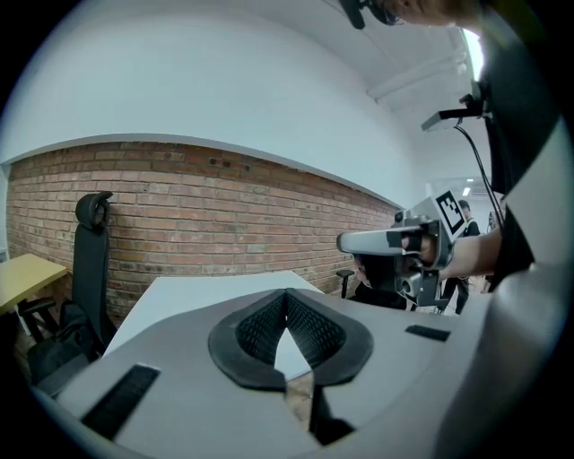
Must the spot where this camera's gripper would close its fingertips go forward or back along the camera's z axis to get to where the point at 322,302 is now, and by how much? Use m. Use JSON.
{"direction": "back", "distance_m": 0.024}

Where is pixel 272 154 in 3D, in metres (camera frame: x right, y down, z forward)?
(-0.071, -0.376, 0.645)

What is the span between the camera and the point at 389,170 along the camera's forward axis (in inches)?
50.81

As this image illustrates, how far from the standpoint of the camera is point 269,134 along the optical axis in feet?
2.01

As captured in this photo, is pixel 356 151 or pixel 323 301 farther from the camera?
pixel 356 151

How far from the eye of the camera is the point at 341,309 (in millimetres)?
76

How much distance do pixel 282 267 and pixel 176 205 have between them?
70.1 centimetres

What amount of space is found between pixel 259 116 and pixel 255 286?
873 millimetres

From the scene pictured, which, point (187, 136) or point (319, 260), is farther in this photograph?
point (319, 260)

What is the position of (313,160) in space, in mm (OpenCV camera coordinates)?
(165, -407, 755)

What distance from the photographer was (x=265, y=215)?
78.2 cm

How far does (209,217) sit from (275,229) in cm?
38.2

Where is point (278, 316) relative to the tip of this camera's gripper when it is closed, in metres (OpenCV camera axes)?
(-0.014, 0.017, -0.015)

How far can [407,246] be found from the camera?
136 millimetres

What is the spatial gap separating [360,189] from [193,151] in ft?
4.21

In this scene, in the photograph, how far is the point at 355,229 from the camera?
3.995 feet

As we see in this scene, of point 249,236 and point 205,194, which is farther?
point 249,236

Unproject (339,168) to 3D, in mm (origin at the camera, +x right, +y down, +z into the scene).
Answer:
(374, -410, 866)

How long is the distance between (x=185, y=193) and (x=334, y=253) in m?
1.12

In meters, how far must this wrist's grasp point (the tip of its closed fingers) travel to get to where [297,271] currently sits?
0.85

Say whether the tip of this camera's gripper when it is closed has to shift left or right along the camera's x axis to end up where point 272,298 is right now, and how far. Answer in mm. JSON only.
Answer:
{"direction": "left", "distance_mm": 18}

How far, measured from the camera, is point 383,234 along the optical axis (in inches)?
5.60

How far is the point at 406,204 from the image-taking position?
5.449 ft

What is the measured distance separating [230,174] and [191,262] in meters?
0.51

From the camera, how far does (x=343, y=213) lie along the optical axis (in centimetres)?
110.8

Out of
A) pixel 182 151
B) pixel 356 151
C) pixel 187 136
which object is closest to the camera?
pixel 187 136

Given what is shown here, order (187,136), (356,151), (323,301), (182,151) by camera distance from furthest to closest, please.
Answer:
(356,151)
(182,151)
(187,136)
(323,301)
